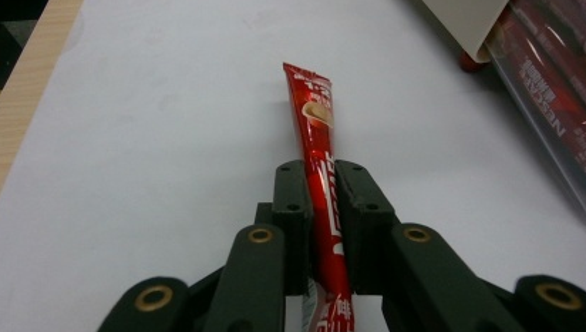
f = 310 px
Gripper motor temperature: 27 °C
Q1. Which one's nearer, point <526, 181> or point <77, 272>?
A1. Point <77, 272>.

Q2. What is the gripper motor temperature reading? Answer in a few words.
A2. 27 °C

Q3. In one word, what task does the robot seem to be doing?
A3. Grasping

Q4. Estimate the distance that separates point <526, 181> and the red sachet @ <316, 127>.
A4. 11.3 centimeters.

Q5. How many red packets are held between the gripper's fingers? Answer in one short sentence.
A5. There is one red packet between the fingers.

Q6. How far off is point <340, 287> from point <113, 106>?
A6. 15.7 centimeters.

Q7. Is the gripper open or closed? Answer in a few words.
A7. Closed on a red packet

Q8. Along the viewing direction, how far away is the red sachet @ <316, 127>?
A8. 11.2 centimeters.

